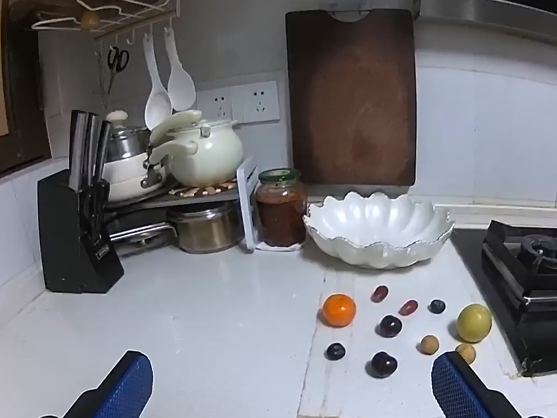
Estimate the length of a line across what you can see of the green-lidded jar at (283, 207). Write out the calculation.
Actual span ≈ 9.5 cm
Edge pixels: (257, 207), (305, 207)
Apparent span = 305 − 257 = 48 px
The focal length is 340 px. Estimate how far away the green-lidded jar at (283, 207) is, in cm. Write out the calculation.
Distance = focal length × actual span / apparent span = 340 × 9.5 / 48 = 67.3 cm
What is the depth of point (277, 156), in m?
0.76
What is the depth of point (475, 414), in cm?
7.4
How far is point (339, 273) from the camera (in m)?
0.58
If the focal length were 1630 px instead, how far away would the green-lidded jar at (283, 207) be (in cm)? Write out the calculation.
Distance = focal length × actual span / apparent span = 1630 × 9.5 / 48 = 322.6 cm
